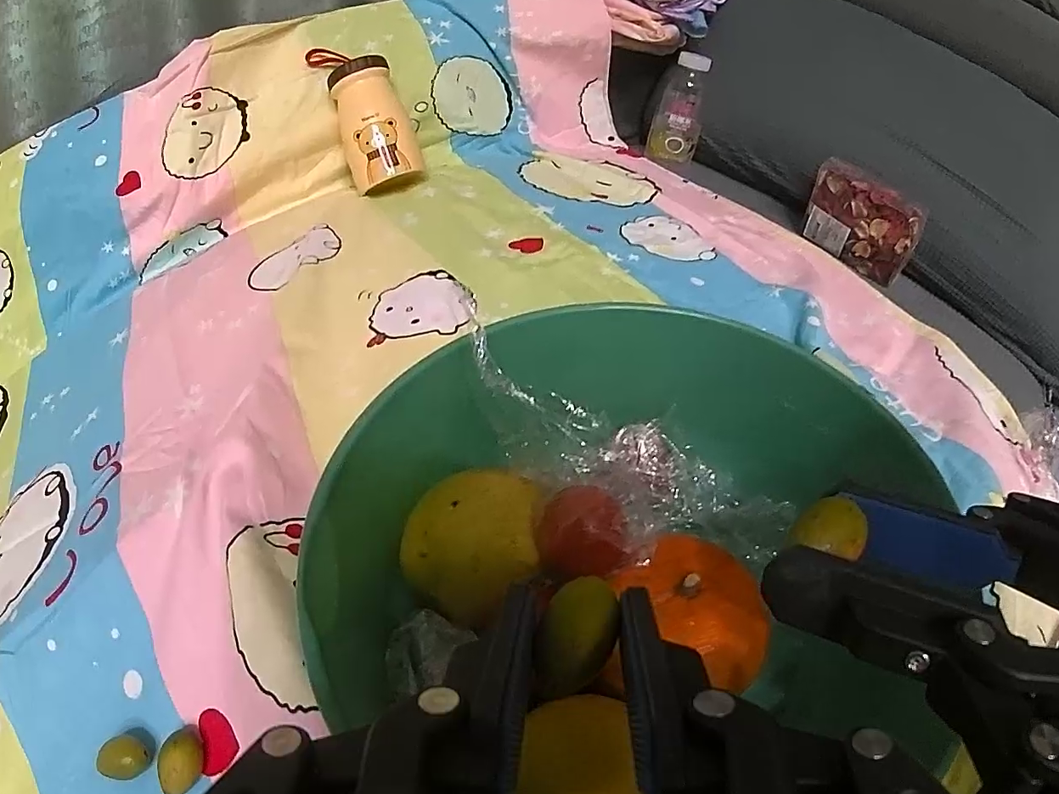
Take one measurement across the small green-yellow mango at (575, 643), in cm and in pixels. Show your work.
Actual size ≈ 2.8 cm
Endpoints: (570, 695), (583, 576)
Apparent size = sqrt((583 - 570)^2 + (695 - 576)^2) = 120 px
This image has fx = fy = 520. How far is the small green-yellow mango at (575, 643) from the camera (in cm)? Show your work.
Distance = focal length * actual size / apparent size = 520 * 2.8 / 120 = 12.1 cm
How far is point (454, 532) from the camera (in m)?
0.163
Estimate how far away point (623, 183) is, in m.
0.484
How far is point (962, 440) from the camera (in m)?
0.292
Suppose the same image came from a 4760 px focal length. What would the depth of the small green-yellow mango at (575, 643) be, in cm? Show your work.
Distance = focal length * actual size / apparent size = 4760 * 2.8 / 120 = 111.1 cm
